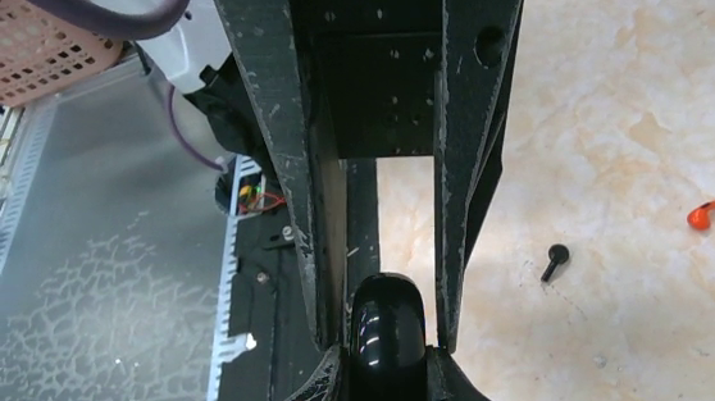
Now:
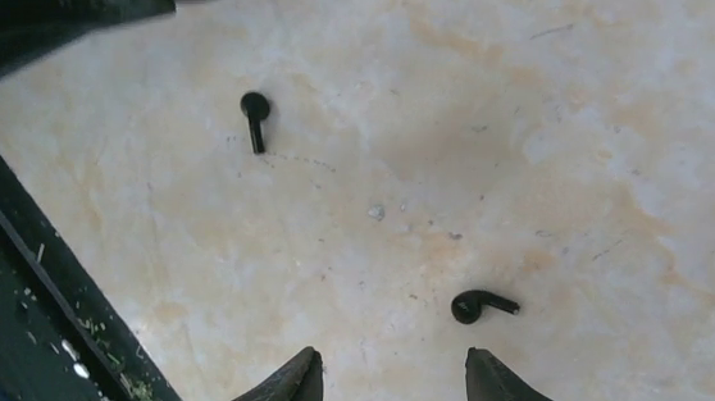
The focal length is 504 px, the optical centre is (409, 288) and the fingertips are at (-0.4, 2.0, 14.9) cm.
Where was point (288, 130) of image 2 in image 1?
[570, 279]
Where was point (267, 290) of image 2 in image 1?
[492, 363]
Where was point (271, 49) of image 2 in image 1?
[588, 229]
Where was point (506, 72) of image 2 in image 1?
out of view
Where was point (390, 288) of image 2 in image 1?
out of view
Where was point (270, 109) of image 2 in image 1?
[566, 261]
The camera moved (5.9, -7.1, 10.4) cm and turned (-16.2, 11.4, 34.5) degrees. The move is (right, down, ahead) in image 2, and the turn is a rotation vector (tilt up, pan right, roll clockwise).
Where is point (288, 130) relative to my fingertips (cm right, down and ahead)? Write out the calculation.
In image 1: (570, 279)
Lens distortion: small
Without the rotation = (570, 279) rotated by (16.2, -11.4, -34.5) degrees = (400, 78)
Shift in x = 400 - 288 = 112 px
Pixels from centre = 400 - 409 = -9 px
Depth = (focal length × move right - pixels from centre × move ahead) / shift = (504 × 5.9 - (-9) × 10.4) / 112 = (2973.6 - (-93.6)) / 112 = 3067.2 / 112 = 27.4 cm
Right of the camera = (x - centre x) × depth / focal length = (288 - 409) × 27.4 / 504 = -6.6 cm
Down from the camera = (y - centre y) × depth / focal length = (130 - 288) × 27.4 / 504 = -8.6 cm
Offset = (right, down, depth) - fingertips = (-6.6, -8.6, 27.4) - (-0.4, 2.0, 14.9) = (-6.2, -10.6, 12.5) cm
Would closing now pinch that exact spot? no
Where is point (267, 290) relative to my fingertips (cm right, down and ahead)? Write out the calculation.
In image 1: (492, 363)
Lens distortion: small
Without the rotation = (492, 363) rotated by (16.2, -11.4, -34.5) degrees = (382, 197)
Shift in x = 382 - 267 = 115 px
Pixels from centre = 382 - 409 = -27 px
Depth = (focal length × move right - pixels from centre × move ahead) / shift = (504 × 5.9 - (-27) × 10.4) / 115 = (2973.6 - (-280.8)) / 115 = 3254.4 / 115 = 28.3 cm
Right of the camera = (x - centre x) × depth / focal length = (267 - 409) × 28.3 / 504 = -8.0 cm
Down from the camera = (y - centre y) × depth / focal length = (290 - 288) × 28.3 / 504 = 0.1 cm
Offset = (right, down, depth) - fingertips = (-8.0, 0.1, 28.3) - (-0.4, 2.0, 14.9) = (-7.6, -1.9, 13.4) cm
Would closing now pinch that exact spot? no
